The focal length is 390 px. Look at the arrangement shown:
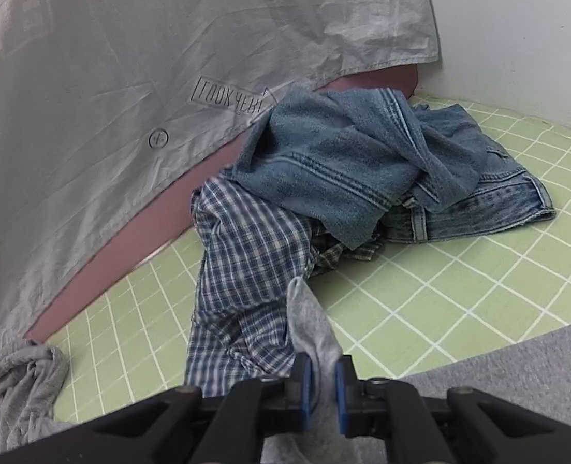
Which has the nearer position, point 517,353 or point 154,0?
point 517,353

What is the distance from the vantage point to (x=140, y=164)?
50.0cm

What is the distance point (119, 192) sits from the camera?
49.5cm

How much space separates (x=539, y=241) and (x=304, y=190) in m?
0.209

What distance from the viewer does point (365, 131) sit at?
0.315 metres

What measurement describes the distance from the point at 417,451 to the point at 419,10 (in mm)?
584

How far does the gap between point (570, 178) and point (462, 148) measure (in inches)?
5.68

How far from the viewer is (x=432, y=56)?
0.519 m

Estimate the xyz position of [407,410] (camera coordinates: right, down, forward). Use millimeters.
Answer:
(26, 39, 75)

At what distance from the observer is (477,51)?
1.504 ft

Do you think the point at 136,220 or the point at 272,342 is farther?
the point at 136,220

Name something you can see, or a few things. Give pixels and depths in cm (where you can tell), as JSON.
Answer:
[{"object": "grey hoodie", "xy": [313, 322]}, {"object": "checked shirt", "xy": [251, 260], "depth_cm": 29.8}, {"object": "hood", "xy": [8, 389], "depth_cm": 38.8}, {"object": "grey carrot-print sheet", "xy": [112, 37], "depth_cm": 40.5}]

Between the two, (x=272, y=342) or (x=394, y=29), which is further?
(x=394, y=29)

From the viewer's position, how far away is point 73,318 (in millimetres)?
475

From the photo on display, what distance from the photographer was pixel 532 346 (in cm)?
21.4

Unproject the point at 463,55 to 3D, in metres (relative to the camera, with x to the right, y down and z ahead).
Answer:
(0.255, -0.270, 0.488)

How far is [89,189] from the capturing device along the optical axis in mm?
473

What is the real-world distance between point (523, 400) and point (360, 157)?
22.0cm
